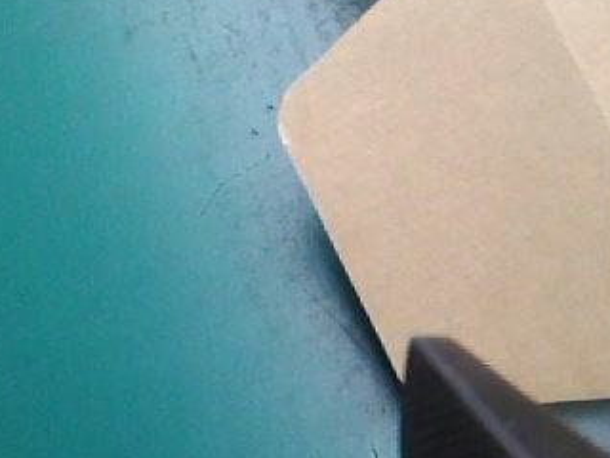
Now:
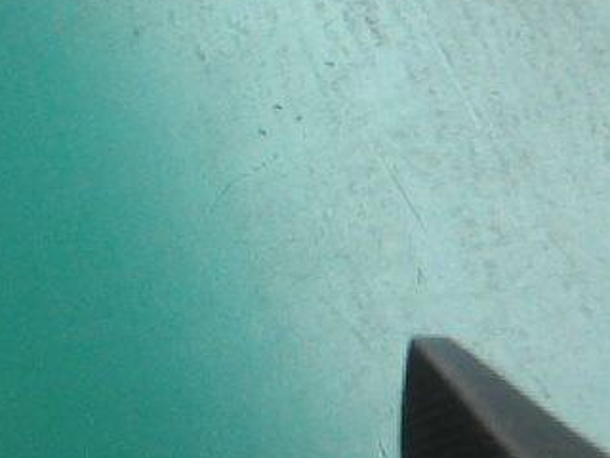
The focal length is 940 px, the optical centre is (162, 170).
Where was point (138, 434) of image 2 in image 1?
[130, 433]
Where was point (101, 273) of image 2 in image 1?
[94, 273]
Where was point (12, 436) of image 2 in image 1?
[5, 435]
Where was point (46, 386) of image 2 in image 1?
[39, 386]
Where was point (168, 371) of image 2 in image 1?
[160, 370]
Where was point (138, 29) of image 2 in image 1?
[130, 29]
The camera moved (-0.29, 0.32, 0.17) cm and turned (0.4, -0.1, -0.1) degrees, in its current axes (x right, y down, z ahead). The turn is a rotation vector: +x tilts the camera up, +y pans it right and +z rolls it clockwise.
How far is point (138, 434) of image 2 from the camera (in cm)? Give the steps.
In image 1: (130, 433)
Lens distortion: small
Without the rotation = (130, 433) rotated by (-0.4, 0.1, 0.1) degrees = (131, 440)
Parallax in x = 131 − 138 = -7 px, too small to triangulate
Depth ≈ 37.4 cm
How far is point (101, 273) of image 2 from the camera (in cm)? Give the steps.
In image 1: (94, 273)
Lens distortion: small
Without the rotation = (94, 273) rotated by (-0.4, 0.1, 0.1) degrees = (95, 280)
Parallax in y = 280 − 273 = 7 px, too small to triangulate
Depth ≈ 40.1 cm
